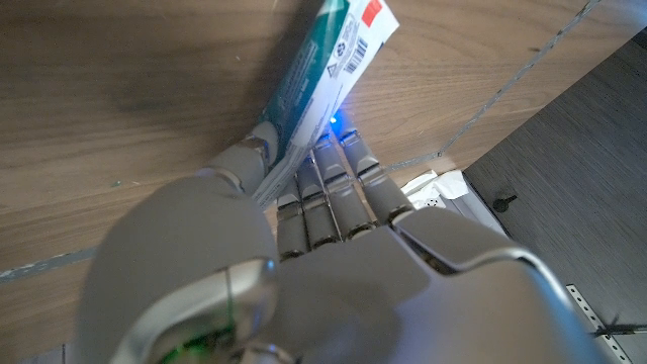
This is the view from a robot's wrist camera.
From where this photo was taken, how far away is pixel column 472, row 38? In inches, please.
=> Maybe 6.0 in.
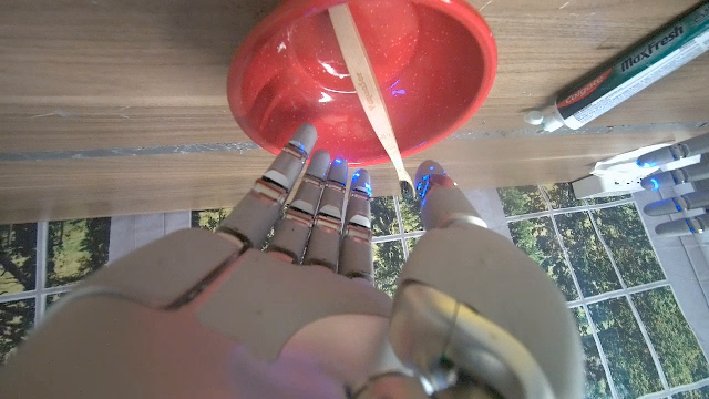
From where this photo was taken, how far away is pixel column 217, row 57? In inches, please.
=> Maybe 7.0 in.
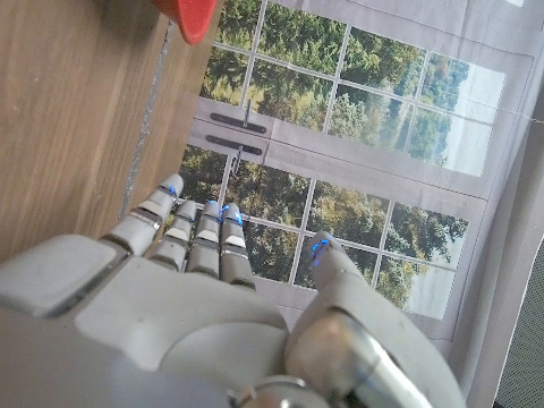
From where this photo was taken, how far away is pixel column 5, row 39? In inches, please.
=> Maybe 4.0 in.
